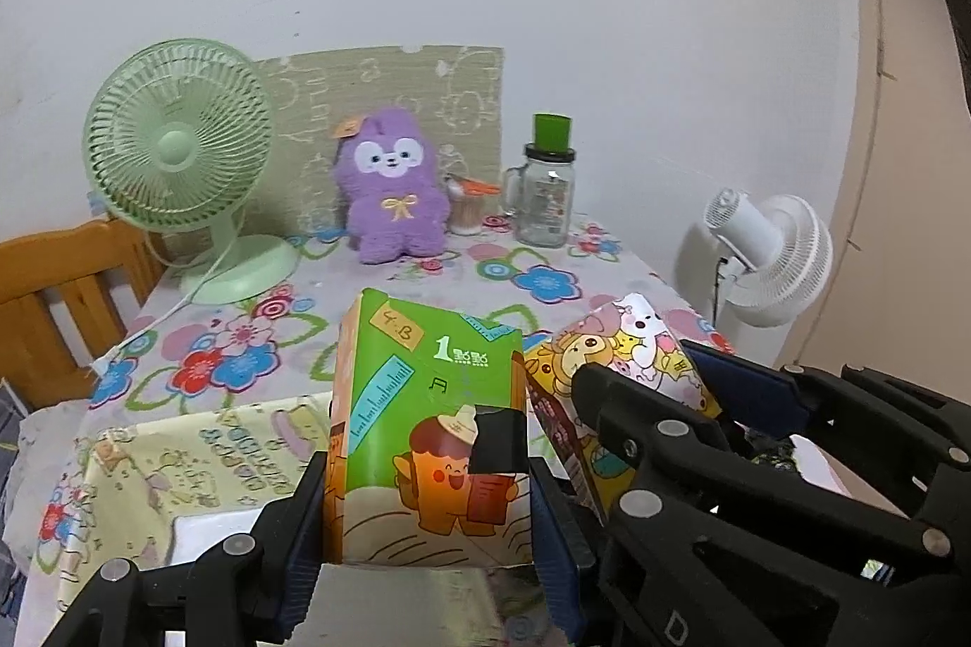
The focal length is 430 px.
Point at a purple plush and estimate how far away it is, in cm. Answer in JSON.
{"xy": [391, 187], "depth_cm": 52.6}
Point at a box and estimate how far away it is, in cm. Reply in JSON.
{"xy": [411, 496], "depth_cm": 9.3}
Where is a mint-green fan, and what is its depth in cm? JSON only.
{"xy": [180, 123], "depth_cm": 32.9}
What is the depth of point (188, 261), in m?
0.601
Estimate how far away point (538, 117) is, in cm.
49.8
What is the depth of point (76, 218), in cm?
52.4
